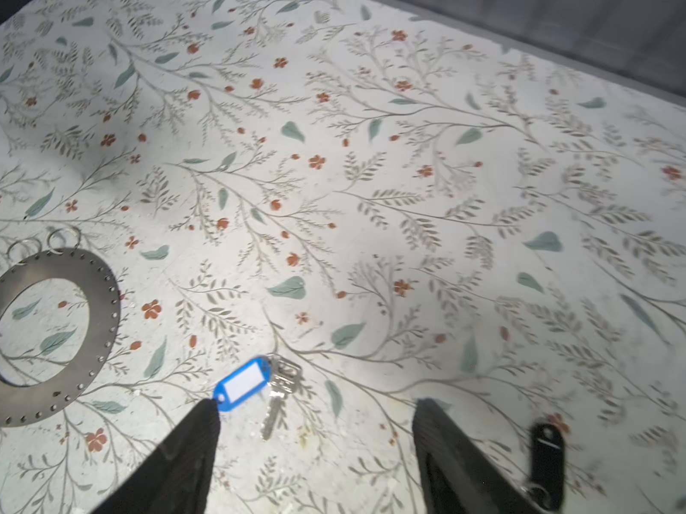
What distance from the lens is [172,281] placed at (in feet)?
0.812

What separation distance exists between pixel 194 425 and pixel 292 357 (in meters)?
0.160

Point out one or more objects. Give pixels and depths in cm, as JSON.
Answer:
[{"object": "keys", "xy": [275, 403], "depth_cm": 22.0}, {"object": "black tag", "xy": [548, 458], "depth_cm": 21.3}, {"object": "blue tag", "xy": [243, 384], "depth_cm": 22.0}]

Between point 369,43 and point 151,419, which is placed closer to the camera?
point 151,419

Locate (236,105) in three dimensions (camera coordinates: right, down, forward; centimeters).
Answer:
(-12.1, -16.1, 31.3)

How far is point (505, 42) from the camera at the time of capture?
354 millimetres

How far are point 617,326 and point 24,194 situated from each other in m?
0.558

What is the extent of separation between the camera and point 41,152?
11.36 inches

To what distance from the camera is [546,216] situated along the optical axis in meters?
0.277

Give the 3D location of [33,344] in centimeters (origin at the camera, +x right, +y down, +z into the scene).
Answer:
(-26.7, 7.1, 22.6)

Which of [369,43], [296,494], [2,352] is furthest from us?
[369,43]

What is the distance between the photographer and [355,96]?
1.048 feet

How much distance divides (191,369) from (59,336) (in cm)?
12.3

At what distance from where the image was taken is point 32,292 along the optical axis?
240 millimetres

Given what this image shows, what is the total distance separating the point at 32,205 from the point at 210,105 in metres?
0.207

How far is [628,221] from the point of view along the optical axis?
277 millimetres

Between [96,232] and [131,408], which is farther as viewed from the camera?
[96,232]

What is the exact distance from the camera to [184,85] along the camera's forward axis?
322mm
